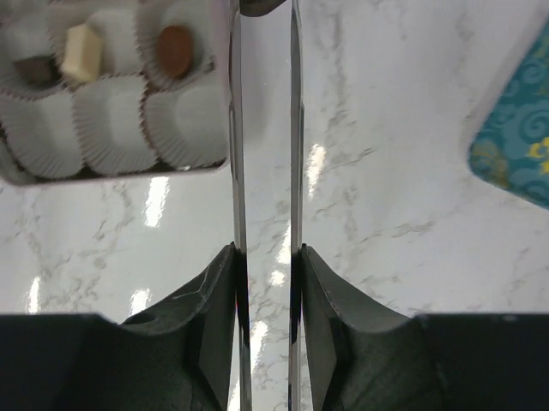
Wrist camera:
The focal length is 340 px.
The real-world length of the oval brown chocolate comes to approximately 3.7 centimeters.
Seen from the camera, the oval brown chocolate lies at a depth of 24.2 centimeters.
The oval brown chocolate is approximately 2.6 centimeters in width.
